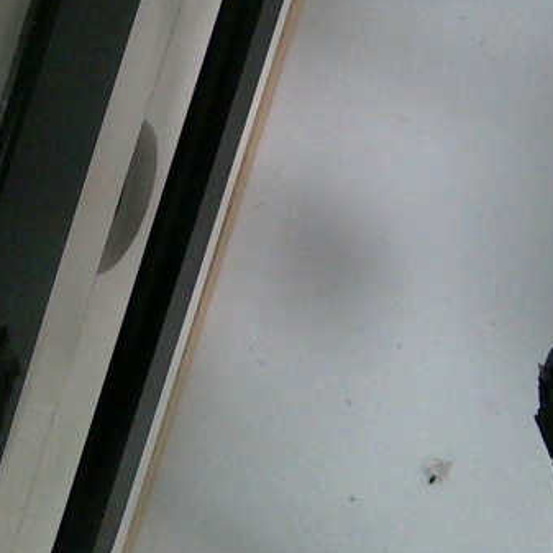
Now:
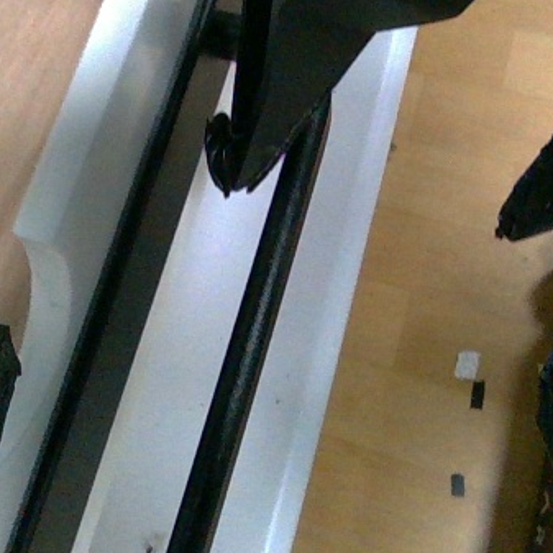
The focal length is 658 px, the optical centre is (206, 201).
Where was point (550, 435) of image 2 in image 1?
on the gripper
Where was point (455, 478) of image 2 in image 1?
out of view
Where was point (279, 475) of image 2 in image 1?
out of view
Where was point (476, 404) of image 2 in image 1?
out of view
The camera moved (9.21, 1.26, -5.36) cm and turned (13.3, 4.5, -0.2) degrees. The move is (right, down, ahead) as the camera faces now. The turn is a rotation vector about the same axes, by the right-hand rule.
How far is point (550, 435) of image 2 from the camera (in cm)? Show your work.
In image 1: it moves with the camera, so can't triangulate
Depth ≈ 9.6 cm
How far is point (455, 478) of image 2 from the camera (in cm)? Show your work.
In image 1: out of view, so can't triangulate
Depth ≈ 88.6 cm
